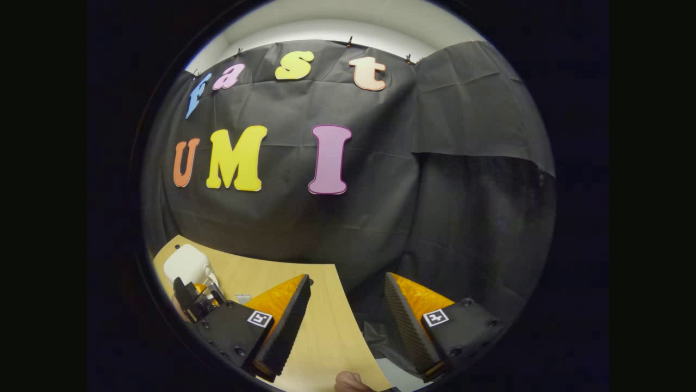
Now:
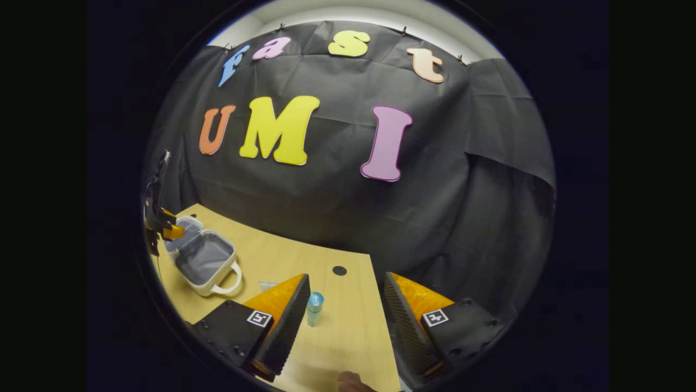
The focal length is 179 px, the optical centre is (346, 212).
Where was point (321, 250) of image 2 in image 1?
[288, 266]
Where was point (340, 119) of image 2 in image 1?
[286, 144]
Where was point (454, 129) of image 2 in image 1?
[397, 135]
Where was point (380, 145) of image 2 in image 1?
[322, 163]
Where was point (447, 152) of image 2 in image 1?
[391, 158]
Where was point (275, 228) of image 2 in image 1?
[246, 250]
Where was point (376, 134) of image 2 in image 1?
[317, 153]
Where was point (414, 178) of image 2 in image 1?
[362, 187]
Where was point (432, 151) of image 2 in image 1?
[376, 159]
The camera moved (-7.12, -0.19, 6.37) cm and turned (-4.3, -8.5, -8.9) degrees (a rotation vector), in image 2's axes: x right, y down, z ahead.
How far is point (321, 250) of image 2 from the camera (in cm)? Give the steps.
In image 1: (288, 266)
Lens distortion: too large to triangulate
Depth ≈ 76.8 cm
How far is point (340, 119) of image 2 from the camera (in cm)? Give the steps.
In image 1: (286, 144)
Lens distortion: too large to triangulate
Depth ≈ 59.2 cm
